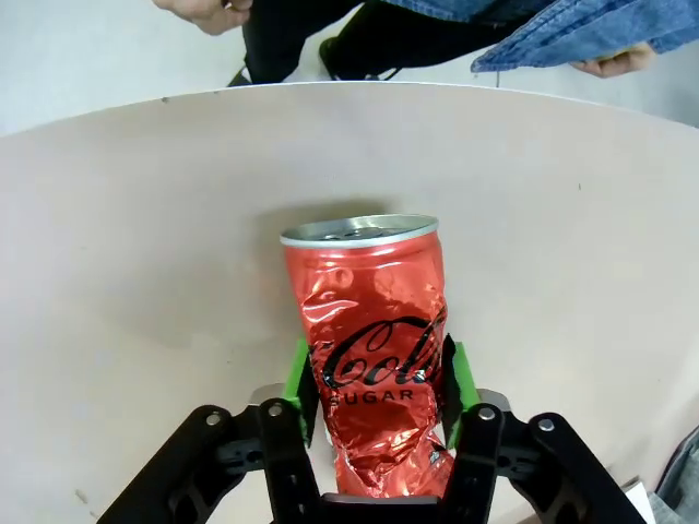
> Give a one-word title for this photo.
Grasp
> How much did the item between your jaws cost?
I can't tell its price from the photo.
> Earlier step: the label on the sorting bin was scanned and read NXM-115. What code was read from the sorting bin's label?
The sorting bin's label read NXM-115.
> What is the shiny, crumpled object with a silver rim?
It's a crushed red drink can.
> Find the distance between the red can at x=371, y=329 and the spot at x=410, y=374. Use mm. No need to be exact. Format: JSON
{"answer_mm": 20}
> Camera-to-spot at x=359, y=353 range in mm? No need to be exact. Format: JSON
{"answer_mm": 119}
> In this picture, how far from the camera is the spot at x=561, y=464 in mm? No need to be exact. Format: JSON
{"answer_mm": 85}
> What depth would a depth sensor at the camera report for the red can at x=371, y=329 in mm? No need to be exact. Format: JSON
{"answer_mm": 118}
